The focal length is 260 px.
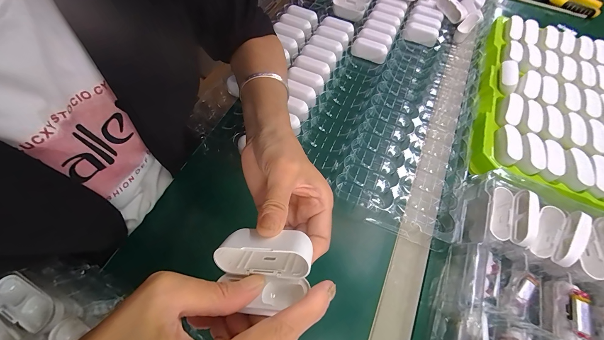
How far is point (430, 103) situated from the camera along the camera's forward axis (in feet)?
1.426

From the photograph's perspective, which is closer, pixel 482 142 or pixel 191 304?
pixel 191 304

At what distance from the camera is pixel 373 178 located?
366mm

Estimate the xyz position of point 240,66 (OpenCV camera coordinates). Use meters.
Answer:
(-0.077, -0.130, 0.328)

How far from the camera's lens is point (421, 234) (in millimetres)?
330

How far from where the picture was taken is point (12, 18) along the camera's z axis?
14.0 cm

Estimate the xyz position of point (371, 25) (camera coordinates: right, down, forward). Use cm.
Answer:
(13.0, -27.0, 48.5)

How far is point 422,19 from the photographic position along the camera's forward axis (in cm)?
50.5

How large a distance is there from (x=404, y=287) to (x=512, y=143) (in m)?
0.258

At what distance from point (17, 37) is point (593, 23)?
964mm

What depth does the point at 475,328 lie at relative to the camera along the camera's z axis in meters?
0.272

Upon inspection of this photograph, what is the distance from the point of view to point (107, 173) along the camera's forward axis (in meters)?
0.226

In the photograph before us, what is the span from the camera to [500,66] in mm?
447

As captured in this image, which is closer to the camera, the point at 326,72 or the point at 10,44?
the point at 10,44

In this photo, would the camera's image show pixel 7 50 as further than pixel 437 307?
No

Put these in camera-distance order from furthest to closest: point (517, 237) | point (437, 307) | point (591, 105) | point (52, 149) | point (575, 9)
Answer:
1. point (575, 9)
2. point (591, 105)
3. point (437, 307)
4. point (517, 237)
5. point (52, 149)

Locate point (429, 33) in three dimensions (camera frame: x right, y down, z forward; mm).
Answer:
(243, -260, 493)

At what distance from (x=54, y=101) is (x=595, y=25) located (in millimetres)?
966

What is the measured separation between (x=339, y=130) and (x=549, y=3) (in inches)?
25.41

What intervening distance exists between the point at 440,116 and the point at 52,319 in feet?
1.717

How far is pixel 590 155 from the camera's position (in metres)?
0.366

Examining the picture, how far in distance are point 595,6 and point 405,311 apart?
79.9cm

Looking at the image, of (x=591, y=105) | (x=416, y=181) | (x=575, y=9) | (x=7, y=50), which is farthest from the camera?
(x=575, y=9)
